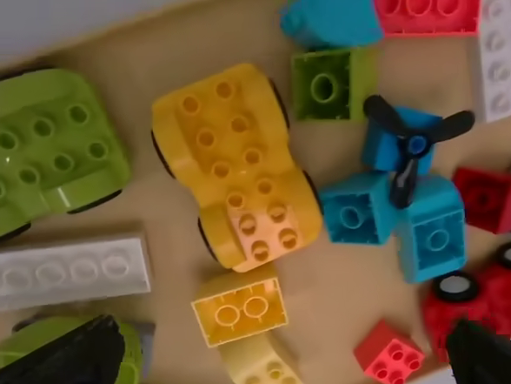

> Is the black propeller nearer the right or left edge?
right
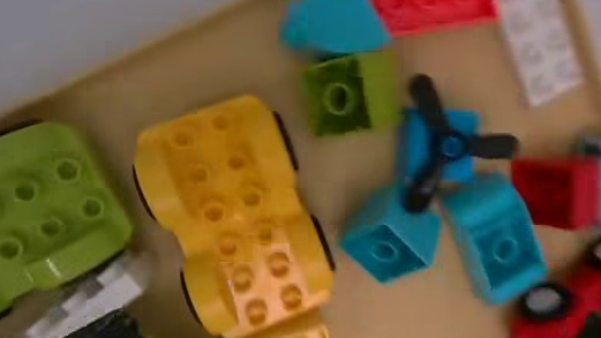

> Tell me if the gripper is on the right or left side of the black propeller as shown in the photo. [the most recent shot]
left
